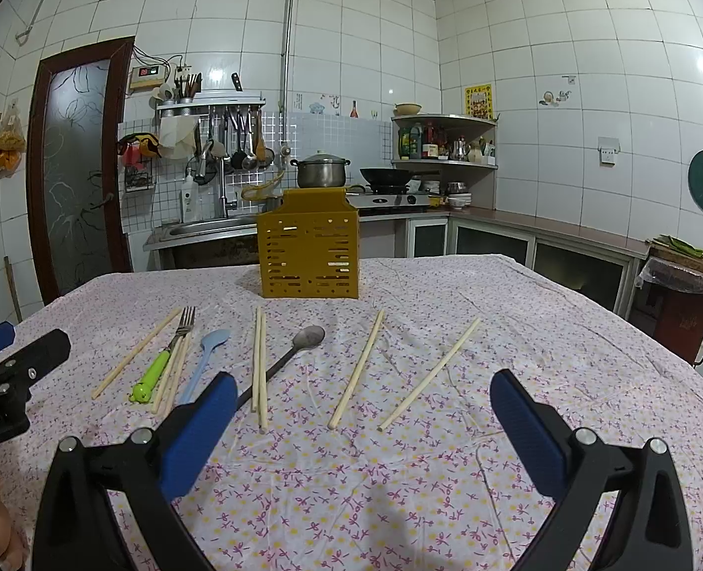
Point 195,326 lies at roughly 14.4 inches from the camera.
Looking at point 172,161 and point 376,143, the camera sits closer to point 172,161.
The depth gap between point 174,444 and the farther point 290,292 is 15.7 inches.
The camera sees point 171,298 at a depth of 17.7 inches.
A straight line from point 376,143 to point 290,292 would be 70.2 inches long.
From the viewpoint of this photo, point 600,182 is 49.2 inches away.
The estimated distance from point 600,182 to point 174,444 is 78.5 inches.
